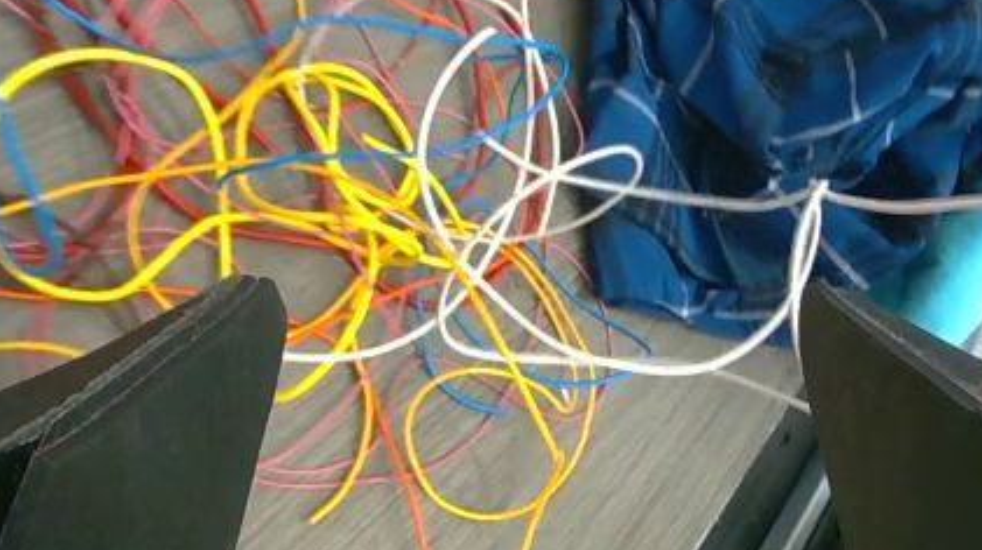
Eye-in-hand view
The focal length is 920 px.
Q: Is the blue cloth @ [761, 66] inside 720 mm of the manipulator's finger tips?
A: yes
